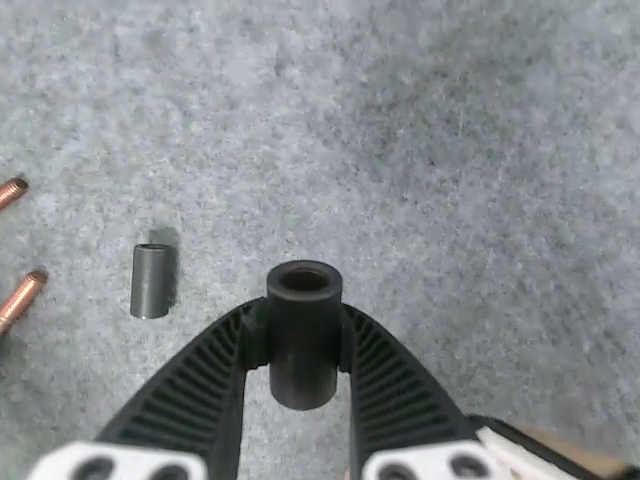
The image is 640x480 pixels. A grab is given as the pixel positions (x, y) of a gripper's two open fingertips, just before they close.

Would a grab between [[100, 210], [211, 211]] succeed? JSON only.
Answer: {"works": false, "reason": "misses"}

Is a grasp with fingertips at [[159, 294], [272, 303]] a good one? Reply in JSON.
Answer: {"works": false, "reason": "finger_hits_object"}

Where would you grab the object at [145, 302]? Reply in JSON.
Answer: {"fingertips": [[121, 275], [194, 283]]}

